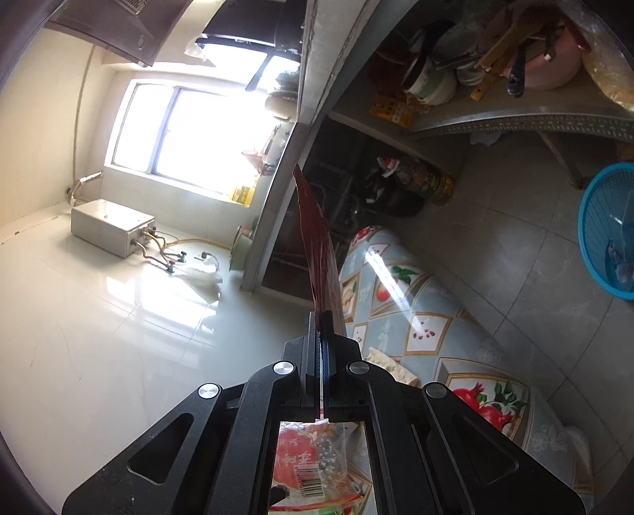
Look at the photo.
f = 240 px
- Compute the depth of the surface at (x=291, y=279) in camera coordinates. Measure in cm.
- 152.0 centimeters
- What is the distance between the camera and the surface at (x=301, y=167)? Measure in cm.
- 108.9 centimeters
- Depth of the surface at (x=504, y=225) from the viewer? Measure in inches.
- 25.7 inches
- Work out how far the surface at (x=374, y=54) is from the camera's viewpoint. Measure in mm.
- 681 millimeters
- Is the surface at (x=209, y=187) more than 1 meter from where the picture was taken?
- yep
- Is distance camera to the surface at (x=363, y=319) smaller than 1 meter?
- yep
